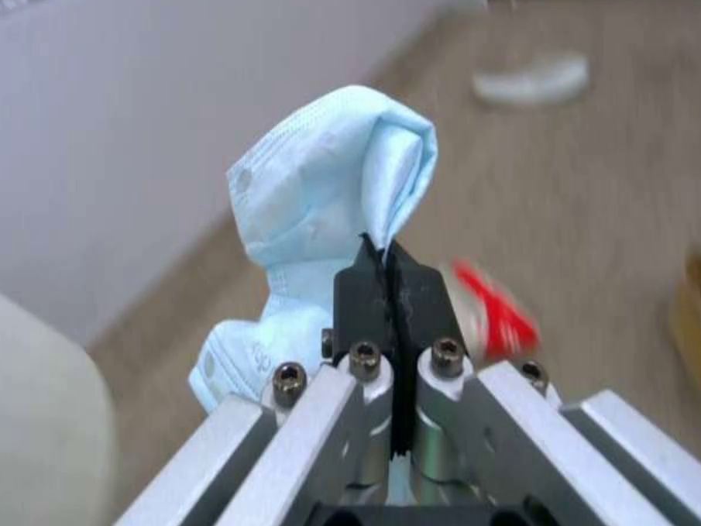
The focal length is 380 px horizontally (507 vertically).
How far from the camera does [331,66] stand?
1.010 m

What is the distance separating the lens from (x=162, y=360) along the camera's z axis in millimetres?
652

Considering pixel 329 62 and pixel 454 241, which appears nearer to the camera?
pixel 454 241

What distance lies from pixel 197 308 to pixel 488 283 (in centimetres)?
52.5

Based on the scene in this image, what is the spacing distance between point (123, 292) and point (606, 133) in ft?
3.268

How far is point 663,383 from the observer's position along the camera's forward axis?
0.461 m

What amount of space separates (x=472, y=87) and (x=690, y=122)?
0.466 metres

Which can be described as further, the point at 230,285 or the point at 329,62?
the point at 329,62

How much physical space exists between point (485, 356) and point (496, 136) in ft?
1.614

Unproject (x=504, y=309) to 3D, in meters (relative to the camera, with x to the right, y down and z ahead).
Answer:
(0.223, 0.050, 0.544)

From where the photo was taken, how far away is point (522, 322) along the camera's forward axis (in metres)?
0.530

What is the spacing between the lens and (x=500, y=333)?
520 mm

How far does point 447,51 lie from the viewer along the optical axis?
1.210 meters

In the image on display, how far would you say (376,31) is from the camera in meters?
1.123

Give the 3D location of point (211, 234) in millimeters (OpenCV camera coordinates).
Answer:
(-307, -48, 831)

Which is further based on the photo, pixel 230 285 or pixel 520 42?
pixel 520 42

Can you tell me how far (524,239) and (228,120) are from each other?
2.032 ft

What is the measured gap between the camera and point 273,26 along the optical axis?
0.848 metres

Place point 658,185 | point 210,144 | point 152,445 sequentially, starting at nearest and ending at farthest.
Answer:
1. point 152,445
2. point 658,185
3. point 210,144

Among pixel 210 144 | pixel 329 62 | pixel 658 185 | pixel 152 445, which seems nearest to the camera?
pixel 152 445

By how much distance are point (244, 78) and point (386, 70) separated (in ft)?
1.746

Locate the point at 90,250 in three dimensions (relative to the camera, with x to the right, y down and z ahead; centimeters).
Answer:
(-45.7, -1.6, 65.2)

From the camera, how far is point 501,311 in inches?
21.28
